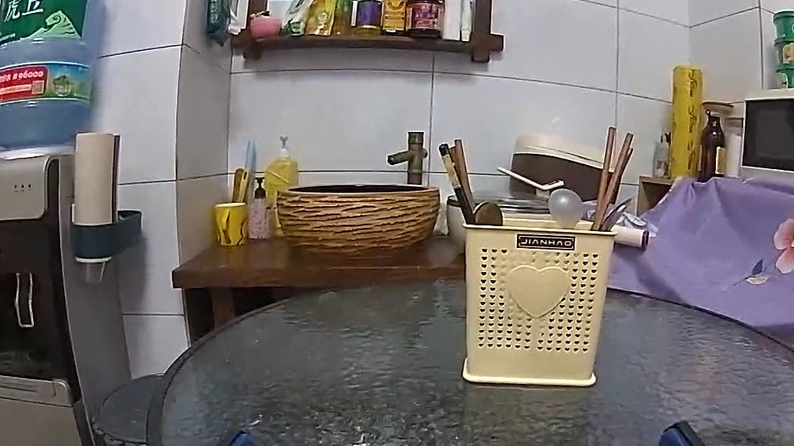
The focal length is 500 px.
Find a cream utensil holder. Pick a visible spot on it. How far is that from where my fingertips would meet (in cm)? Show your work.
Where the fingertips would meet: pixel (459, 416), depth ≈ 13.1 cm
Cream utensil holder: pixel (531, 300), depth ≈ 46.3 cm
Ahead = object depth - fingertip depth = 46.3 - 13.1 = 33.2 cm
Right of the fingertips ≈ 6.7 cm
Down from the fingertips ≈ -2.3 cm
Straight-line distance = √(ahead² + right² + down²) = √(33.2² + 6.7² + (-2.3)²) = 33.9 cm
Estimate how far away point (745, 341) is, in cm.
61.0
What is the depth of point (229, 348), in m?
0.54
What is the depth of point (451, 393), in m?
0.47
